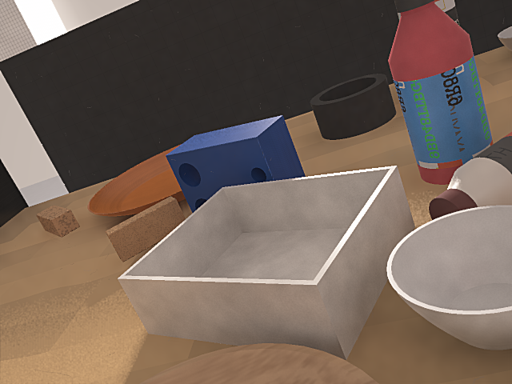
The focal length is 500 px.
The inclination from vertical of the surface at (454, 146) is 0 degrees.
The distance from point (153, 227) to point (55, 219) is 8.8 in.
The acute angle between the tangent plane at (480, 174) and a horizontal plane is 33 degrees.
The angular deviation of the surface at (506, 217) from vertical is 20 degrees.
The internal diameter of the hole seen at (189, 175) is 1.1 in.
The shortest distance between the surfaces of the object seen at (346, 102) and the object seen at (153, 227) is 8.5 in.
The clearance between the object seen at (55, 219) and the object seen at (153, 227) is 7.7 in.
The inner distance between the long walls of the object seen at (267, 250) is 5.1 in.
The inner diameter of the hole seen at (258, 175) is 0.6 in.
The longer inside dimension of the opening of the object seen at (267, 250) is 6.3 in.
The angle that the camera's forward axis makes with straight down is 70 degrees.
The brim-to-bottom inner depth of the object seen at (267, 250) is 1.9 in.
